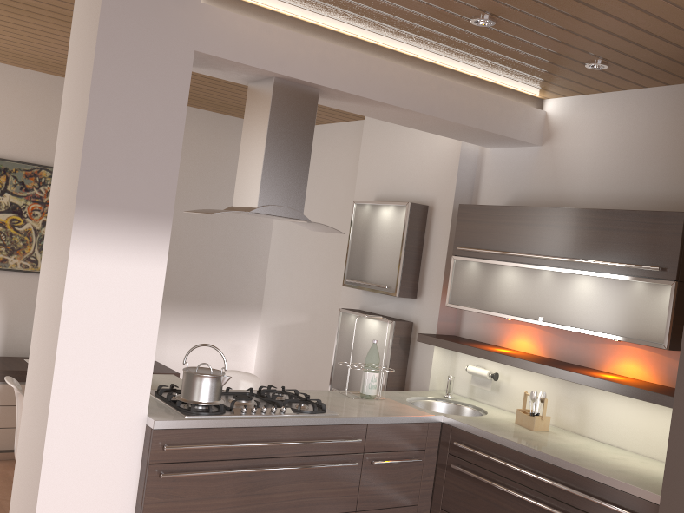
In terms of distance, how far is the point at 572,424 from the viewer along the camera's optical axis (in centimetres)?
404

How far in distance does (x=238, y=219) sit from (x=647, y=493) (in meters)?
4.32

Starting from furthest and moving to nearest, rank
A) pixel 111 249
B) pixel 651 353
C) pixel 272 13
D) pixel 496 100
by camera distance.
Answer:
pixel 496 100, pixel 651 353, pixel 272 13, pixel 111 249

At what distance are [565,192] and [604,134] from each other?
368 millimetres

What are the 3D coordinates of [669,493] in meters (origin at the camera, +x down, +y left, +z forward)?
(0.90, -1.24, 2.94)

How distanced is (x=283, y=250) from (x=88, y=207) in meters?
3.68

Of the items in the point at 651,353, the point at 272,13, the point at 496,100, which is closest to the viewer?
the point at 272,13

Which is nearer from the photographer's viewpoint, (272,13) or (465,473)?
(272,13)

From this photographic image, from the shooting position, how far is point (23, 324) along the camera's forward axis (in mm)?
5674

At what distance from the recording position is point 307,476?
3570 millimetres

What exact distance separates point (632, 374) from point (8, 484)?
3.68m

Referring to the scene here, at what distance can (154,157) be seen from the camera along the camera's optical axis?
3.11 m

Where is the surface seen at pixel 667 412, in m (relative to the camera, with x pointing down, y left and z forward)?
(0.73, -1.52, 3.62)

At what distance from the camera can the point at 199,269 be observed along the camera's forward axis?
254 inches

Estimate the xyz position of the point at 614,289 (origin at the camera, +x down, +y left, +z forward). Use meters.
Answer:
(0.15, -1.26, 3.56)

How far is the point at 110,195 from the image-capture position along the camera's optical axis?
3019 millimetres

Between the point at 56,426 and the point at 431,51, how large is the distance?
238 cm

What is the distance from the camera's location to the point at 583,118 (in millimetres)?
4186

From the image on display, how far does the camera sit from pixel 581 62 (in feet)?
11.7

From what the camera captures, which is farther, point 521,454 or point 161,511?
point 521,454

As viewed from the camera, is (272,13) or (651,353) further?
(651,353)

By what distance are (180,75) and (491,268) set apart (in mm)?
1988

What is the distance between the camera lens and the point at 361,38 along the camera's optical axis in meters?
3.65
